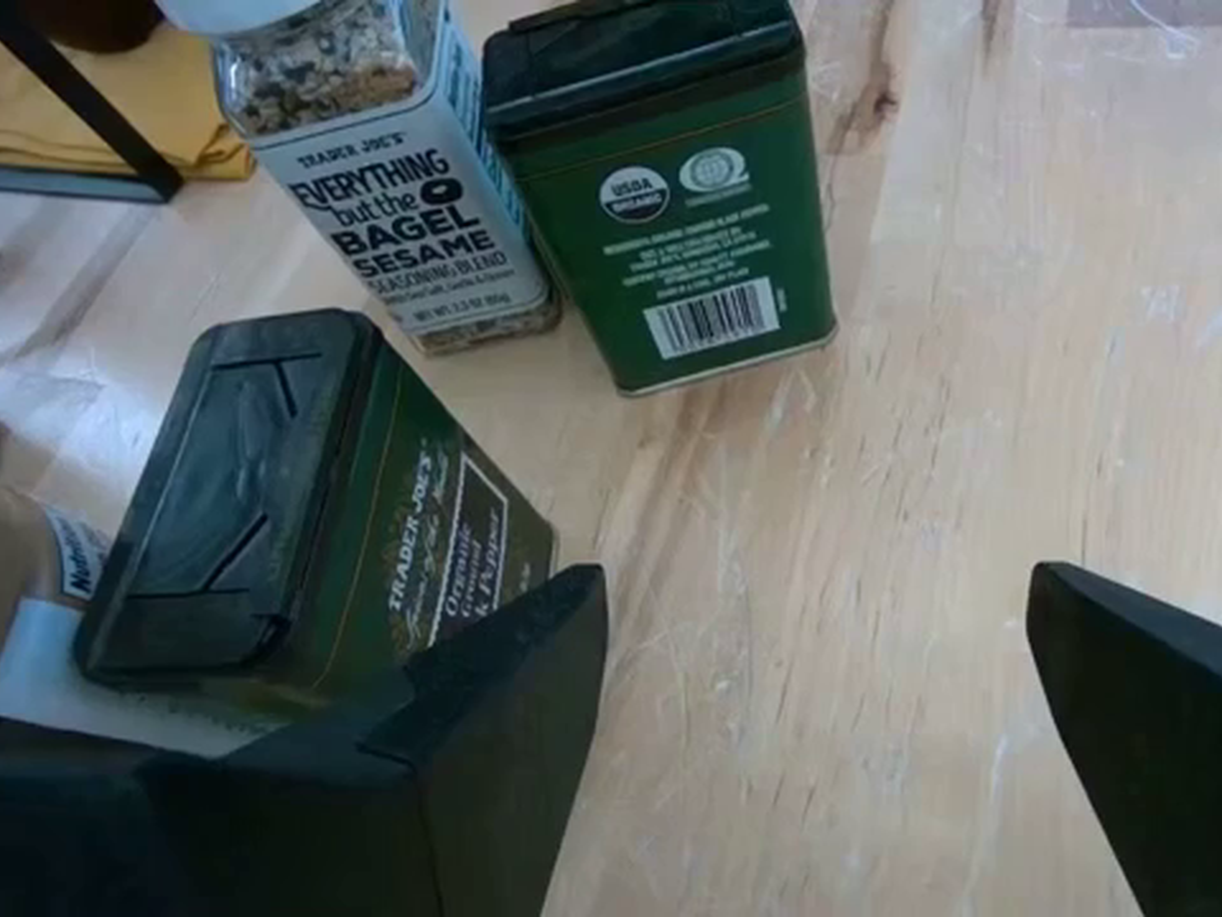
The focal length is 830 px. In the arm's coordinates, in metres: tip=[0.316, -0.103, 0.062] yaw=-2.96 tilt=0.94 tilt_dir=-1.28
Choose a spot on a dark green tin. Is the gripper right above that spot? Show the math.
Dark green tin: pixel (288, 520)
Spot straight below the gripper: (825, 737)
Error right in the picture: about -0.066 m
Error up in the picture: about 0.009 m
Picture right, in the arm's axes = (cos(yaw), sin(yaw)) = (cos(-2.96), sin(-2.96)) = (-0.984, -0.181)
Picture up, in the arm's axes = (-sin(yaw), cos(yaw)) = (0.181, -0.984)
Move = error right * picture right + error up * picture up = -0.066 * (-0.984, -0.181) + 0.009 * (0.181, -0.984) = (0.067, 0.003) m
Target = tip + move = (0.316, -0.103) + (0.067, 0.003) = (0.383, -0.100) m
Length of the move = sqrt(0.067^2 + 0.003^2) = 0.067 m
Lined up (within 0.02 m)? 0.067 >= 0.02, so no
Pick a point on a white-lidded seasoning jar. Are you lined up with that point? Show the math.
White-lidded seasoning jar: pixel (372, 166)
Spot straight below the gripper: (825, 737)
Error right in the picture: about -0.085 m
Error up in the picture: about 0.102 m
Picture right, in the arm's axes = (cos(yaw), sin(yaw)) = (cos(-2.96), sin(-2.96)) = (-0.984, -0.181)
Picture up, in the arm's axes = (-sin(yaw), cos(yaw)) = (0.181, -0.984)
Move = error right * picture right + error up * picture up = -0.085 * (-0.984, -0.181) + 0.102 * (0.181, -0.984) = (0.102, -0.085) m
Target = tip + move = (0.316, -0.103) + (0.102, -0.085) = (0.418, -0.188) m
Length of the move = sqrt(0.102^2 + (-0.085)^2) = 0.133 m
Lined up (within 0.02 m)? 0.133 >= 0.02, so no
